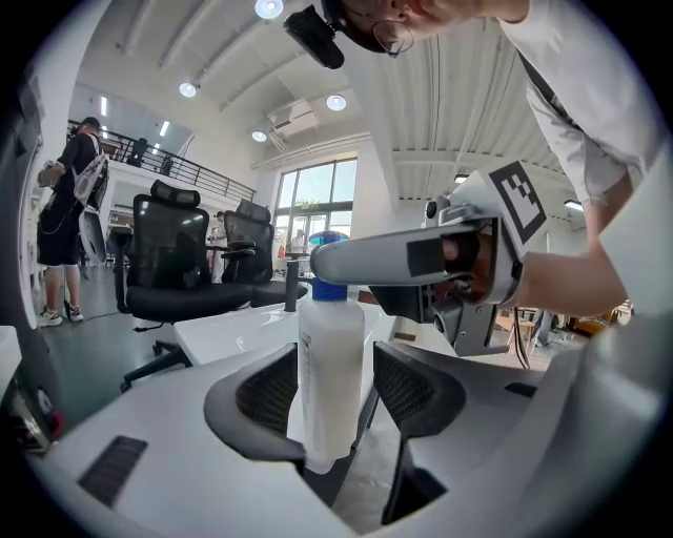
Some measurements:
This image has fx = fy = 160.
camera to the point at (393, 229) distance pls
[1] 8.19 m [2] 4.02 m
[2]
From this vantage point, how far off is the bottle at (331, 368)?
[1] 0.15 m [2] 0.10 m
[2]
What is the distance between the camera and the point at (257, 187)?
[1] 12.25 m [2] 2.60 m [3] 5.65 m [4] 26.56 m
[3]
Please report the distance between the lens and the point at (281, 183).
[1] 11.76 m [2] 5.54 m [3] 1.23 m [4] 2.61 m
[2]
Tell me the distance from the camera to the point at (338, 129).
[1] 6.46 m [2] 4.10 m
[2]
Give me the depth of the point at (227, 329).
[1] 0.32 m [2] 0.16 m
[1]
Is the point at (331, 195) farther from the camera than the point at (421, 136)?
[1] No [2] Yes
[2]
